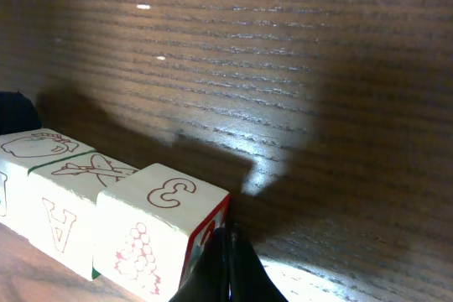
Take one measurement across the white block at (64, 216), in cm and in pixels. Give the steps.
Physical size ≈ 3.9 cm
Edges: (48, 255), (91, 152)
Apparent size = √((91 - 48)² + (255 - 152)²) = 112 px
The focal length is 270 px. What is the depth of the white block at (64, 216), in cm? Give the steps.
Distance from the camera = focal length · physical size / apparent size = 270 · 3.9 / 112 = 9.4 cm
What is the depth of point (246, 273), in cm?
6.3
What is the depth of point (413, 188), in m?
0.072
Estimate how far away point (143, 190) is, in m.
0.083
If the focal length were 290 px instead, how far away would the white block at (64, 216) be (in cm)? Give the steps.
Distance from the camera = focal length · physical size / apparent size = 290 · 3.9 / 112 = 10.1 cm
